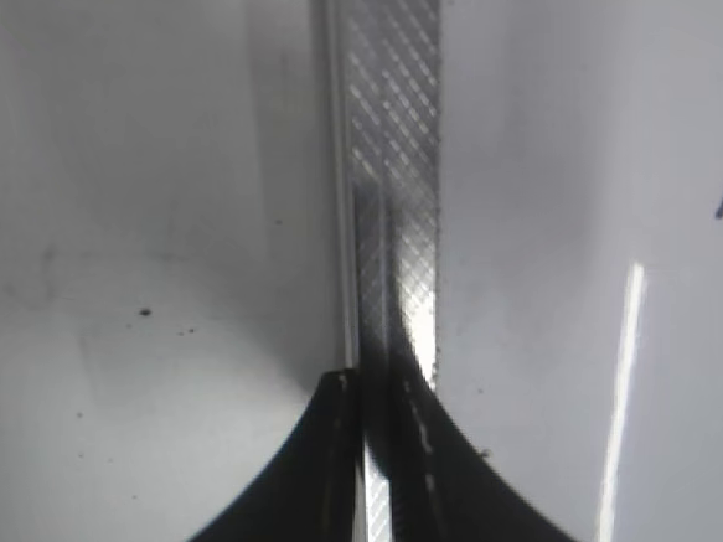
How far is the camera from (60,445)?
0.123 meters

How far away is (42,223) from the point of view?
4.15 inches

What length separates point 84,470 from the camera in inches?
4.98

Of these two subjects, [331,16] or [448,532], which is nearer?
[448,532]

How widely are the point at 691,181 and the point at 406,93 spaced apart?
2.46 inches

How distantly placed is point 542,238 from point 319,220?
0.145ft

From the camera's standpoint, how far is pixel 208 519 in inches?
5.36

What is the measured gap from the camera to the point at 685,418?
5.72 inches

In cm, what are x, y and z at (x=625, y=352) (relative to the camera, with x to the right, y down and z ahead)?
(5.8, 1.8, 13.5)

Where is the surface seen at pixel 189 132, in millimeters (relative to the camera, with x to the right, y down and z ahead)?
(-29, -24, 103)

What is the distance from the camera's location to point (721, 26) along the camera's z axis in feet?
0.365

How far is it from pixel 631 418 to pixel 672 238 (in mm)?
43

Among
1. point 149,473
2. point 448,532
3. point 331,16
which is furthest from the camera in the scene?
point 149,473

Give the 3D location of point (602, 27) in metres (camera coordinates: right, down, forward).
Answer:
(0.042, -0.042, 0.107)

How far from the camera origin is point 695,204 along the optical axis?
124 mm

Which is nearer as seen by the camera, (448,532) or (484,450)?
(448,532)

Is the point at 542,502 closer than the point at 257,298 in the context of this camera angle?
No

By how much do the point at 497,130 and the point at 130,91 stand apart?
64 millimetres

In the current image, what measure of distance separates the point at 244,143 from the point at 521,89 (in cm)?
5.0

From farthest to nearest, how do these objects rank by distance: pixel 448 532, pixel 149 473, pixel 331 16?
1. pixel 149 473
2. pixel 331 16
3. pixel 448 532

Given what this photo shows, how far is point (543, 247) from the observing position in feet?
0.399

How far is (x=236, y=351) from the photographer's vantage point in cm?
12.1

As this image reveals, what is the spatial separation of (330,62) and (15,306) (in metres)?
0.071
